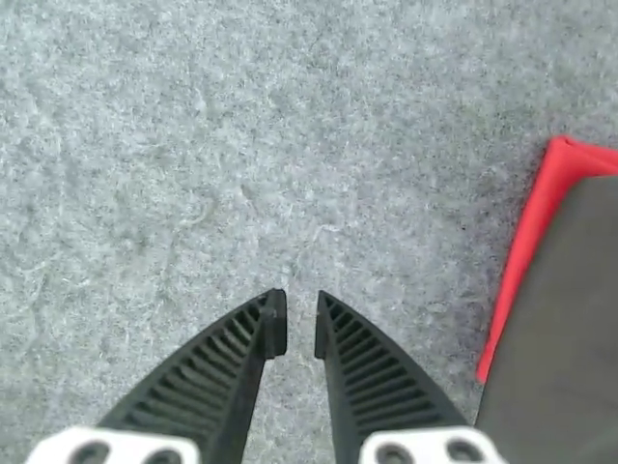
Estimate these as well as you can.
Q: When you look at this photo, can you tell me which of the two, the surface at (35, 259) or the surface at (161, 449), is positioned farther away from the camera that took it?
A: The surface at (35, 259).
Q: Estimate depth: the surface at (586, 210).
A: 0.200 m.
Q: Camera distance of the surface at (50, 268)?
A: 0.242 m.
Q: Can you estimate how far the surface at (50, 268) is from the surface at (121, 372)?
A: 0.071 m.
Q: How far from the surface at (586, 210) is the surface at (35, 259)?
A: 0.283 m.
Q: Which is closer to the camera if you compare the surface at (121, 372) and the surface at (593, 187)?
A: The surface at (593, 187).
